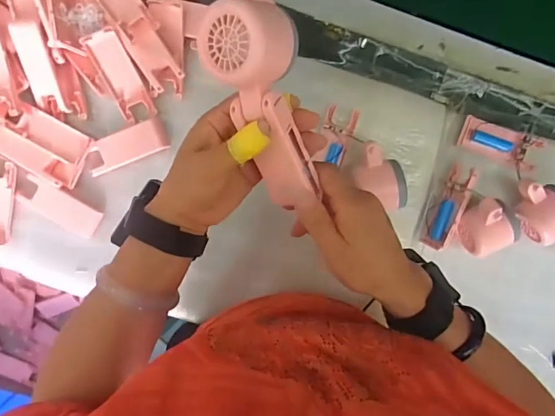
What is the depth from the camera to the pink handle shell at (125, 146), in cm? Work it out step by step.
Edges: (90, 172), (169, 141)
Actual span across the line of sight ≈ 10.2 cm
Span in the image = √((169 − 90)² + (172 − 141)²) = 85 px
Focal length ≈ 420 px
Distance = focal length × actual span ÷ span in the image = 420 × 10.2 ÷ 85 = 50.4 cm
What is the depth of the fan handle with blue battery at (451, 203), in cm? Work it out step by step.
Edges: (471, 168), (434, 249)
Actual span across the line of sight ≈ 10.8 cm
Span in the image = √((471 − 434)² + (249 − 168)²) = 89 px
Distance = focal length × actual span ÷ span in the image = 420 × 10.8 ÷ 89 = 51.0 cm
